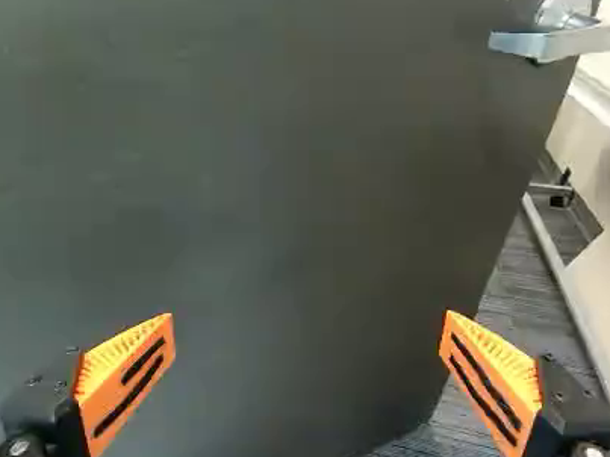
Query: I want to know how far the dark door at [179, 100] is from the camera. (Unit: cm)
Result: Looks like 30.5 centimeters.
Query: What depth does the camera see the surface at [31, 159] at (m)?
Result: 0.282 meters from the camera.
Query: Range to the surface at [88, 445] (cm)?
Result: Depth: 11.6 centimeters.
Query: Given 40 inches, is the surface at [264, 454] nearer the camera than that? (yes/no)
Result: yes
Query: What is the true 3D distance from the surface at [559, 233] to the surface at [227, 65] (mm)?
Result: ~1826 millimeters
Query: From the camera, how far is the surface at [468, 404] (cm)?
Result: Roughly 106.9 centimeters from the viewpoint.
